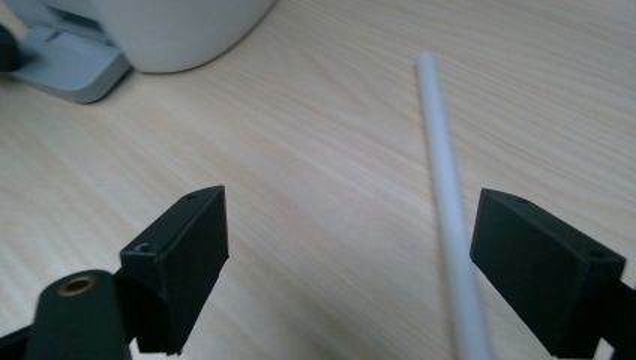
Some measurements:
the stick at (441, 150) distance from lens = 0.179m
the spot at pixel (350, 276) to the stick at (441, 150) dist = 0.087m
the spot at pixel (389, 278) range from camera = 0.146m
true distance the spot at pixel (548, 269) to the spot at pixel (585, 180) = 0.143m
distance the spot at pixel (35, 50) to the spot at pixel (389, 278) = 0.244m
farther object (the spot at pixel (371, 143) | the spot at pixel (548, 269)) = the spot at pixel (371, 143)
